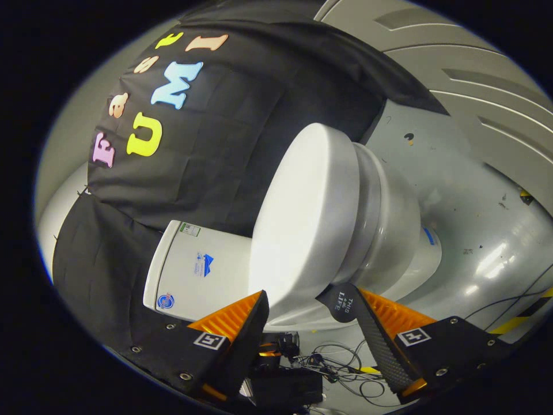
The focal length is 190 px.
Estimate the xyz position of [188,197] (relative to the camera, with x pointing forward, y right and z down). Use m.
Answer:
(1.149, -0.586, -0.075)

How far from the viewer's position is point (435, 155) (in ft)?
1.404

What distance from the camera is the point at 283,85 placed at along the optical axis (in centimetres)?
78.5

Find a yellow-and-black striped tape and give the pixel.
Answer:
(531,311)

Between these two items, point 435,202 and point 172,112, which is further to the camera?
point 172,112

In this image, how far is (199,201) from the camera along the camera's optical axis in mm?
1161

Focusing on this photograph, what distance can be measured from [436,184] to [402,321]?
0.535 m

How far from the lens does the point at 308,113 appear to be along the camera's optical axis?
861mm

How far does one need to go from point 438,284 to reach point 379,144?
2.349 ft

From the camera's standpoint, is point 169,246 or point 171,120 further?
point 171,120

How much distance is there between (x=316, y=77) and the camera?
0.745 metres

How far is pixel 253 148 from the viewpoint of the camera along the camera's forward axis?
0.985 metres

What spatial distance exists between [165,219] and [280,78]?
1245mm

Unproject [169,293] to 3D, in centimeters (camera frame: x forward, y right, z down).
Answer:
(39.2, -30.0, 24.7)

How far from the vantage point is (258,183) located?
109.3 centimetres

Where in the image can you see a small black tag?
[342,303]

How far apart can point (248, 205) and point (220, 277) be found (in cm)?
73.1

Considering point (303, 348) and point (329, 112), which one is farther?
point (329, 112)

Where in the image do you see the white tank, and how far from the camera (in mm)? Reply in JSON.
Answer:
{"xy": [193, 270], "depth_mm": 469}

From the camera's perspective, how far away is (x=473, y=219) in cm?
26.0
